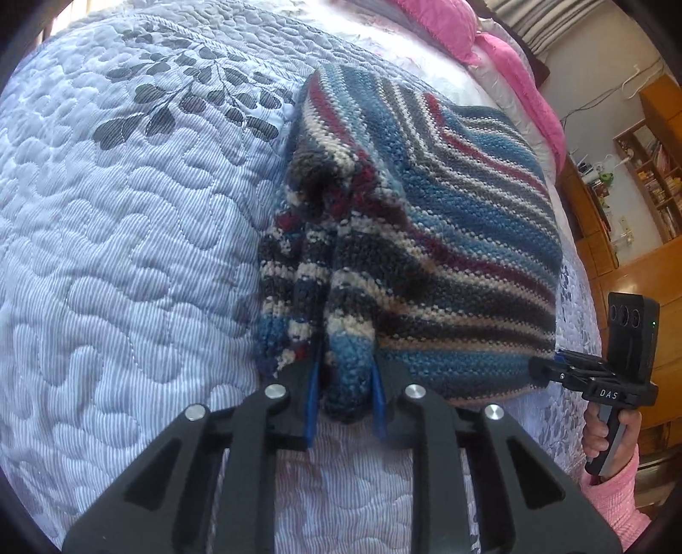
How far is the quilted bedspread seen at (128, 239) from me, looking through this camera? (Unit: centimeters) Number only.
8.6
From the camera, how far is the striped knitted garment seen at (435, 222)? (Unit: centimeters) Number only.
13.1
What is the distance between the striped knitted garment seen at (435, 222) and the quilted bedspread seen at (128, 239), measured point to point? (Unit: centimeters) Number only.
15.2
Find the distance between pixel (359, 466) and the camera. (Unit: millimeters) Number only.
110
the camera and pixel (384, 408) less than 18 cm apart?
Yes
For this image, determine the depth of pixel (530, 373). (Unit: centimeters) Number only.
16.5
